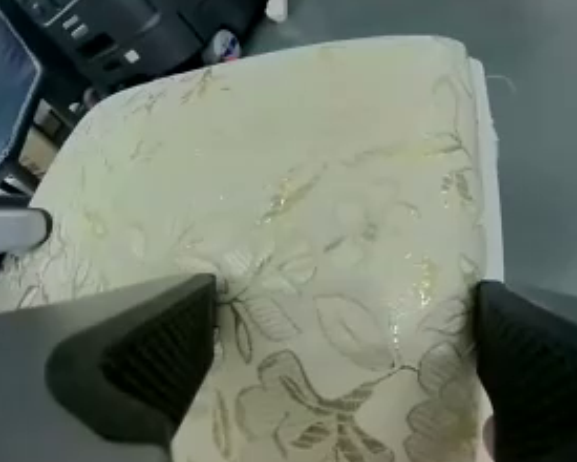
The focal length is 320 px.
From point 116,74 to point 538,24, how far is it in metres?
1.25

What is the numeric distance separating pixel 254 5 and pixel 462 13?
726mm

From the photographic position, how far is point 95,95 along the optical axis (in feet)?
4.20

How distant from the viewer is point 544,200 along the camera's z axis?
0.42 m

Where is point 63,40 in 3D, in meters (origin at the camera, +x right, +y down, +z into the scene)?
(-0.748, -0.537, 0.817)

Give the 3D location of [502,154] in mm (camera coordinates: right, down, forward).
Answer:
(388, -122, 485)

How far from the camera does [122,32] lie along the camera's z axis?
756mm

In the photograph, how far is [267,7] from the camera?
917 mm

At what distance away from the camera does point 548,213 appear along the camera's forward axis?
418 millimetres

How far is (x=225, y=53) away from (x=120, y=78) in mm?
372

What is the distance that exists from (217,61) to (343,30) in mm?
396

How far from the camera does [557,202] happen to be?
0.41 m

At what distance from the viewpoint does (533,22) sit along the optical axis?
50.4 centimetres

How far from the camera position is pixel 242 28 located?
926 millimetres

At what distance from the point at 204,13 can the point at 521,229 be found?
99.1 centimetres

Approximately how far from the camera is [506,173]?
472 mm

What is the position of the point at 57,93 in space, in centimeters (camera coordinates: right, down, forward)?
(-109.4, -54.8, 126.1)
